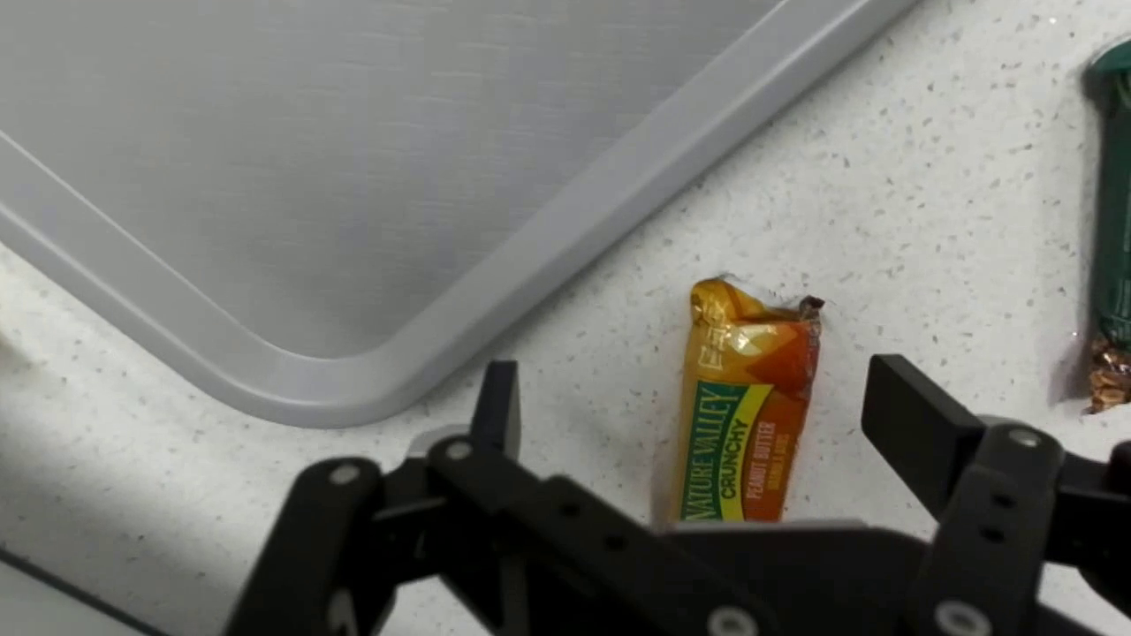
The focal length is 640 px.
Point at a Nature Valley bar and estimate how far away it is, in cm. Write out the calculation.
Pixel: (741, 423)
Opposite edges: (681, 397), (807, 411)
Size in the image = √((807 - 681)² + (411 - 397)²) = 127 px
Real size ≈ 4.2 cm
Depth = focal length × real size / size in the image = 640 × 4.2 / 127 = 21.2 cm
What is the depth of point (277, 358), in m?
0.231
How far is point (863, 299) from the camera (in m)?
0.227
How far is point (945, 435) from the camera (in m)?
0.125
